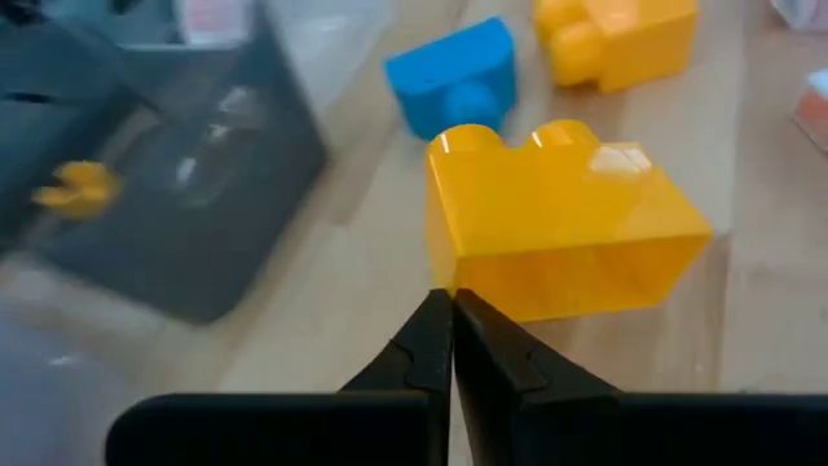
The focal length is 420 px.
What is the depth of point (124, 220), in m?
0.139
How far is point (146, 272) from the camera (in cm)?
15.3
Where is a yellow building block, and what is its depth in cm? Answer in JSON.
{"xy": [558, 221], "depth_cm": 11.4}
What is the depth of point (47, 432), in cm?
18.5
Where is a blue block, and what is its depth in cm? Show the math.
Position in the image: (456, 79)
Edge pixels: (402, 109), (514, 66)
Apparent size = sqrt((514 - 402)^2 + (109 - 66)^2) = 120 px
Actual size ≈ 5.7 cm
Depth = focal length * actual size / apparent size = 420 * 5.7 / 120 = 19.9 cm
